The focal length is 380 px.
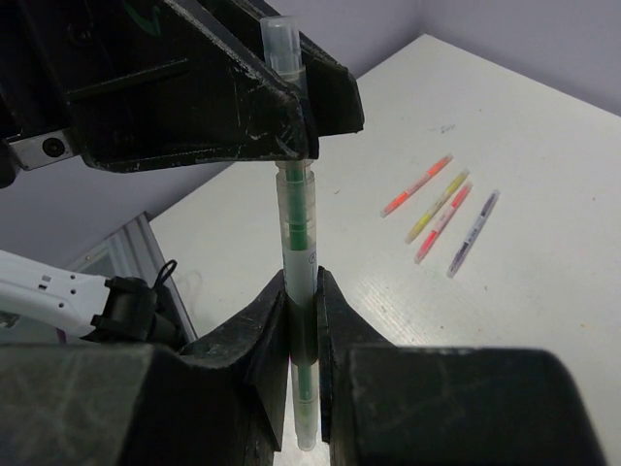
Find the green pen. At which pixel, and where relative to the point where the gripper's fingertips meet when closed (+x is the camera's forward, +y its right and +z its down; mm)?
(296, 227), offset (-48, 0, -19)

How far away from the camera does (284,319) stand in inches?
4.47

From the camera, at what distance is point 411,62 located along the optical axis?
2.541 ft

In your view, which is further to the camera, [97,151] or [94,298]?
[94,298]

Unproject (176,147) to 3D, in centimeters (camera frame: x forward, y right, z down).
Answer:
(11.5, -4.3, -2.5)

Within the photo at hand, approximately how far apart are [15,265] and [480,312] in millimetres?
525

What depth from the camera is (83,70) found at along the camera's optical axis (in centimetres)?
11.4

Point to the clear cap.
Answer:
(280, 44)

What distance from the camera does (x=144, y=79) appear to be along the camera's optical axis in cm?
10.3

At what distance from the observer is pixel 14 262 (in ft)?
1.293

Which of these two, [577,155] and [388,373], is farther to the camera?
[577,155]

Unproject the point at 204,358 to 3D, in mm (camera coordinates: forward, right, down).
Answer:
(67, -20, 22)

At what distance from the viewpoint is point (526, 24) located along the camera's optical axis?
622mm

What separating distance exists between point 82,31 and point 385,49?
2.699 feet

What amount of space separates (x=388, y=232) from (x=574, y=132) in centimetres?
32.1

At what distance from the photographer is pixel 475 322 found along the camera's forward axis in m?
0.462

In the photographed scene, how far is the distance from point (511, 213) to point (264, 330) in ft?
1.719

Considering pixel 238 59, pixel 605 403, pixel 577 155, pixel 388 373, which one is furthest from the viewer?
pixel 577 155

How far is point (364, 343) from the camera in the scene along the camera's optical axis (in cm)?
7.9
